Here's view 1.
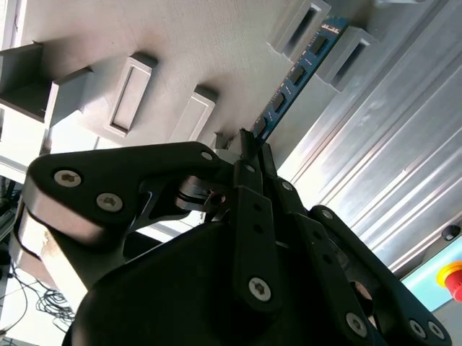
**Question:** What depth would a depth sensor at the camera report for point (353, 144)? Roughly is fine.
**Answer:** Maybe 230 millimetres.

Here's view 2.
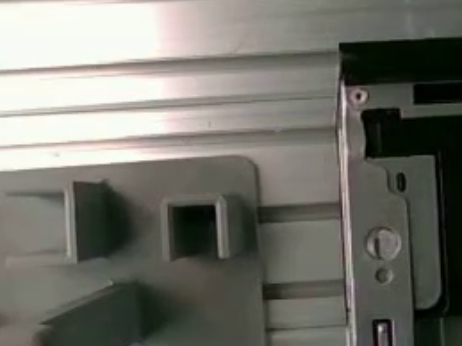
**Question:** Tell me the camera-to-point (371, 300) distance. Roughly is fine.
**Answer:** 193 millimetres, roughly.

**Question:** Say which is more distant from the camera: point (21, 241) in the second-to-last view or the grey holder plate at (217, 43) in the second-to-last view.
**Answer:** The grey holder plate at (217, 43) in the second-to-last view is further.

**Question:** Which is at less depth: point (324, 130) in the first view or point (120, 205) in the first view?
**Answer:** Point (120, 205) in the first view, I think.

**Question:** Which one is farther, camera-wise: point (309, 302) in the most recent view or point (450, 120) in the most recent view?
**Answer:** Point (309, 302) in the most recent view, I'd say.

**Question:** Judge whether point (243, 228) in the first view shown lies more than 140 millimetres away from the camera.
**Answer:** Nope

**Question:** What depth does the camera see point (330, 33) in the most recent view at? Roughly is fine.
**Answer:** Roughly 366 millimetres.

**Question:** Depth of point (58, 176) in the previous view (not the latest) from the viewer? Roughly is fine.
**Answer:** I'd say 76 millimetres.

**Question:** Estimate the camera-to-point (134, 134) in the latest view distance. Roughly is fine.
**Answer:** I'd estimate 380 millimetres.

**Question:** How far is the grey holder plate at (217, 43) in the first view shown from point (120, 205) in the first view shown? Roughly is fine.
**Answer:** Looks like 148 millimetres.

